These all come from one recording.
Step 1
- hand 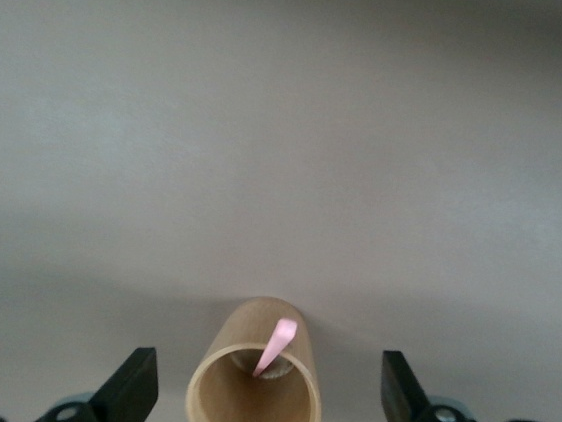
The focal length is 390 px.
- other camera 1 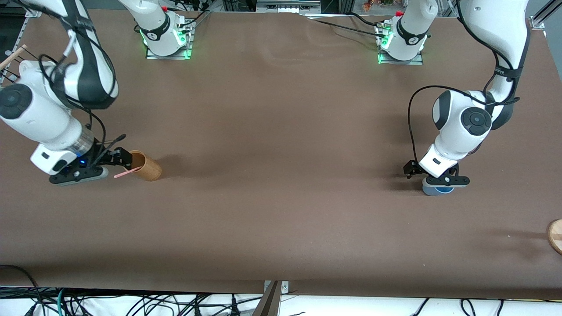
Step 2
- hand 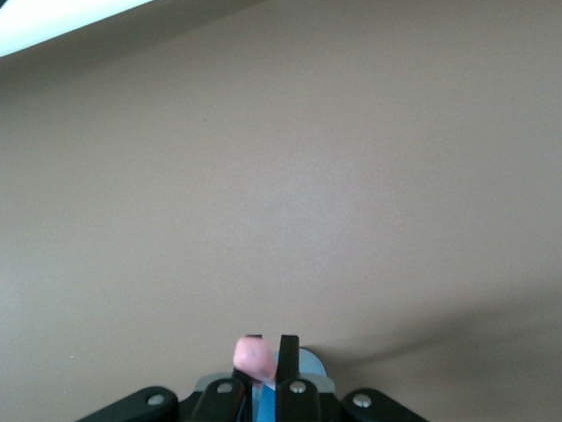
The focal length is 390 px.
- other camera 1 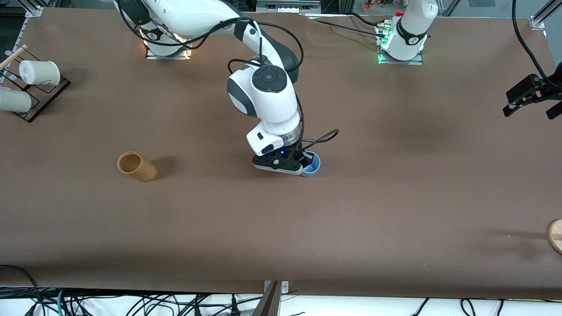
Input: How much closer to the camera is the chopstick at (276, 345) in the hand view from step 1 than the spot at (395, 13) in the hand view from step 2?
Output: 0.154m
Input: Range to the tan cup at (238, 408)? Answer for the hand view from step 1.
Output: approximately 0.285m
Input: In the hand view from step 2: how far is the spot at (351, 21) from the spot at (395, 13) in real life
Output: approximately 0.043m
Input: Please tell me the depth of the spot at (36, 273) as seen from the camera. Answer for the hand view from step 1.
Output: approximately 0.362m
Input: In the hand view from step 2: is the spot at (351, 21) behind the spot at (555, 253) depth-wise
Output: yes
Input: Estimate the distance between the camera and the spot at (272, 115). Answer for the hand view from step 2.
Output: approximately 0.403m
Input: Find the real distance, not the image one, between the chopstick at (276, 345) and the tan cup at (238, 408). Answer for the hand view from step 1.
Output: approximately 0.095m
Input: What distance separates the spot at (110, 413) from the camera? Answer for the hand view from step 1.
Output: approximately 0.115m
